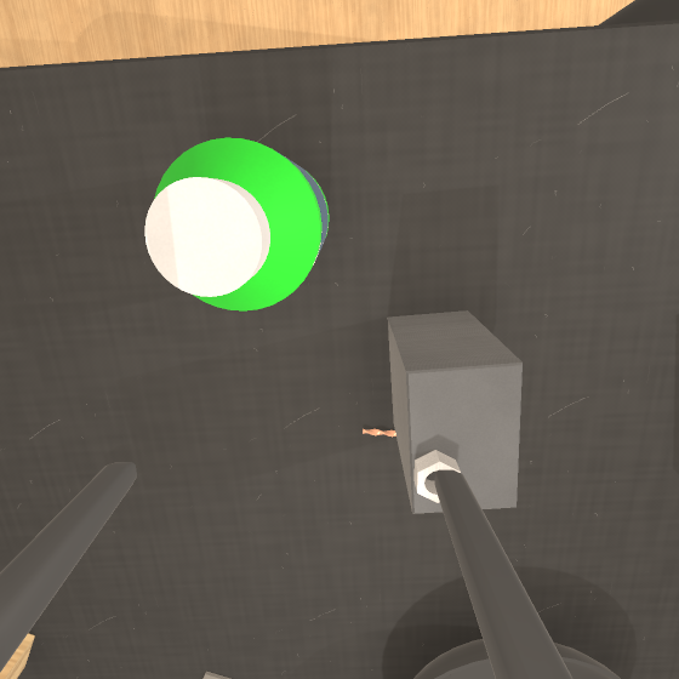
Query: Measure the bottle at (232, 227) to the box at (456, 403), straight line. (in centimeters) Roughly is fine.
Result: roughly 10 cm
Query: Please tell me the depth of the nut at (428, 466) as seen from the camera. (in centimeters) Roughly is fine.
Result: I'd say 16 cm.
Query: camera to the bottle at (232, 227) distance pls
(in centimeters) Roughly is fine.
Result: Around 11 cm.
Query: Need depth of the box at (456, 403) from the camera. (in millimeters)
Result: 165 mm.
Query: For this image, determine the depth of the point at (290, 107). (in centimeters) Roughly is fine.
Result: 21 cm from the camera.
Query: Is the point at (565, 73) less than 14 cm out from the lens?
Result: No.
